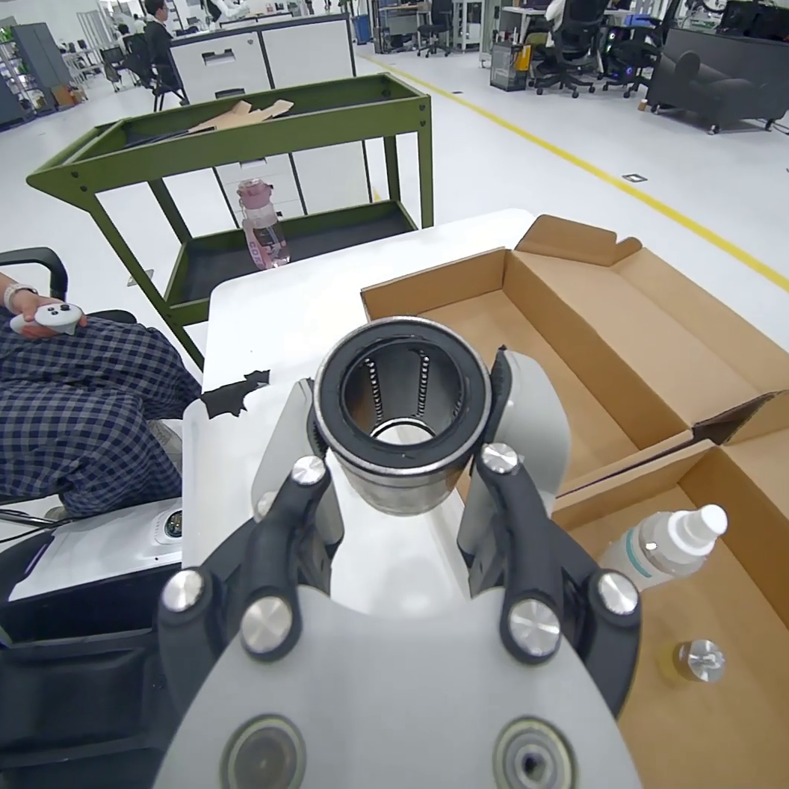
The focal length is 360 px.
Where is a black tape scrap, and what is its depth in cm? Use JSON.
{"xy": [239, 393], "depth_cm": 33.2}
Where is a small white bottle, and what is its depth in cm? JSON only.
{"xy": [660, 542], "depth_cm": 20.0}
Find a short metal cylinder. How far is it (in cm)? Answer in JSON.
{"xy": [700, 659], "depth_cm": 20.3}
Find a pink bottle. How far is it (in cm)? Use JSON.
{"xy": [264, 225], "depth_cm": 89.6}
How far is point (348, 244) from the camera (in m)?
1.013
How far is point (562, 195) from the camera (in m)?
1.998
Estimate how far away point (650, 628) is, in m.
0.254
